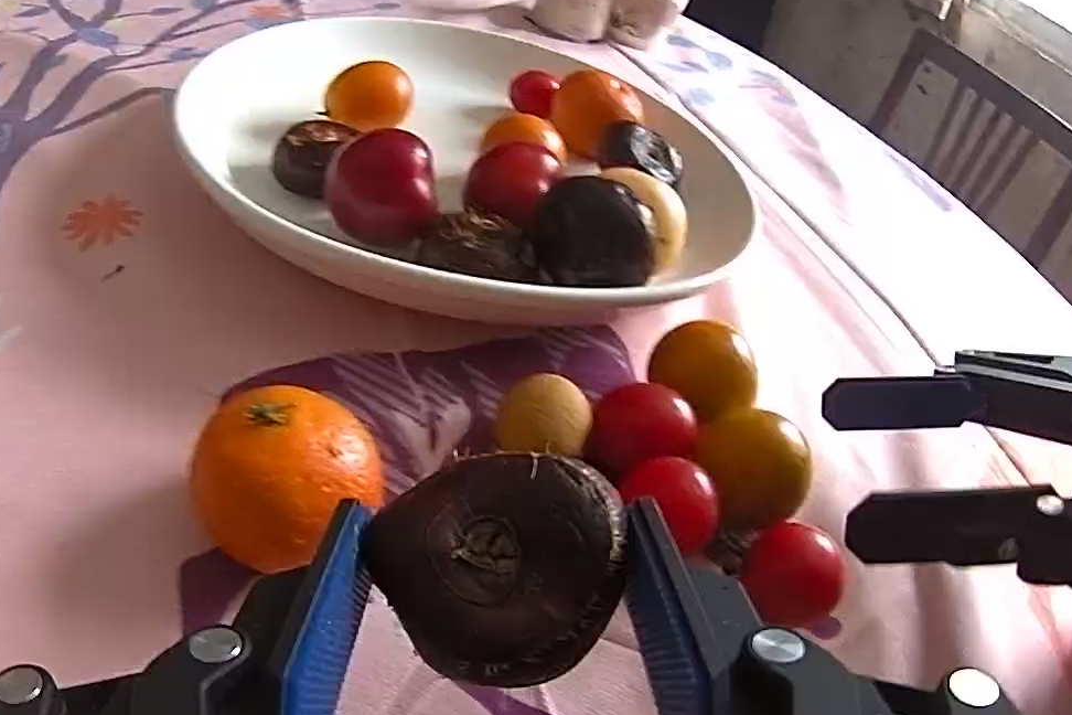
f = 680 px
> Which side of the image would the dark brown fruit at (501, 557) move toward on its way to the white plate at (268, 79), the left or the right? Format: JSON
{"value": "left"}
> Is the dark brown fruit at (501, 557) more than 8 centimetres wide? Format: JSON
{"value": false}
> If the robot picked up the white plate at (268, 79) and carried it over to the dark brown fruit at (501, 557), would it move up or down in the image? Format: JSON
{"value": "down"}
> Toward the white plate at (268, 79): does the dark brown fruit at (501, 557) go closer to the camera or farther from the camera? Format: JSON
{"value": "farther"}
